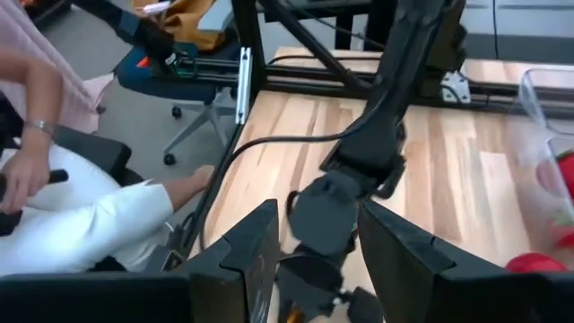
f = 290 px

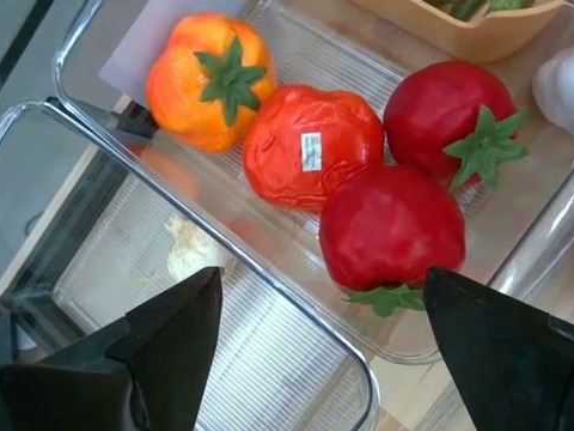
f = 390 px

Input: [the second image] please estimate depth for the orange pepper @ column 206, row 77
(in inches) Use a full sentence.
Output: The depth of the orange pepper @ column 206, row 77 is 8.5 inches.
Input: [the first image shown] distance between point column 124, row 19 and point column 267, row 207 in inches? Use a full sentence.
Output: Taking depth into account, point column 124, row 19 and point column 267, row 207 are 26.7 inches apart.
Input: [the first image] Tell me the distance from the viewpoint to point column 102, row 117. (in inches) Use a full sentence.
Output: The z-distance from the camera to point column 102, row 117 is 79.2 inches.
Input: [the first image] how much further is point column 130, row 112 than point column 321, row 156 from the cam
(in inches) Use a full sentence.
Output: Point column 130, row 112 is farther from the camera than point column 321, row 156 by 57.8 inches.
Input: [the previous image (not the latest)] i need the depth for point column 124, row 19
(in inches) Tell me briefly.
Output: The camera depth at point column 124, row 19 is 23.3 inches.
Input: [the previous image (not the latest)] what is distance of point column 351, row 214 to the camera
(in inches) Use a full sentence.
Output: Measured from the camera, point column 351, row 214 is 10.5 inches away.
